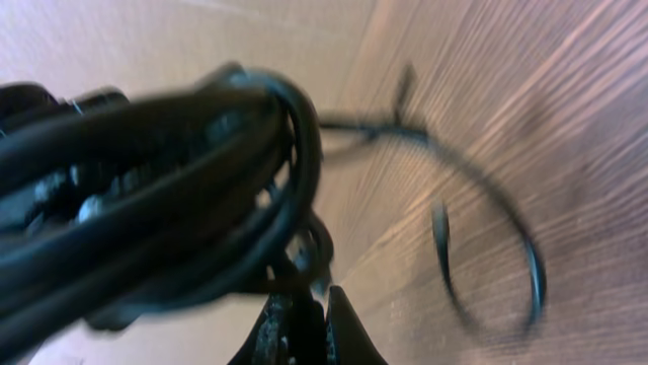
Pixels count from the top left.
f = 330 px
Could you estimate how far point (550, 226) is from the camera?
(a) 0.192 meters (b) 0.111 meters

a

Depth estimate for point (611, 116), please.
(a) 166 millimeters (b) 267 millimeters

a

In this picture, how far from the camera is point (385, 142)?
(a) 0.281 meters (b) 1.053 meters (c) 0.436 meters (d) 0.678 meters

c

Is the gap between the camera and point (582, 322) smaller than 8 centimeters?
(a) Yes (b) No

b

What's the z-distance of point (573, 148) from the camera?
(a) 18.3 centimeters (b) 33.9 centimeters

a

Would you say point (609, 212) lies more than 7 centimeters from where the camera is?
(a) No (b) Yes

b

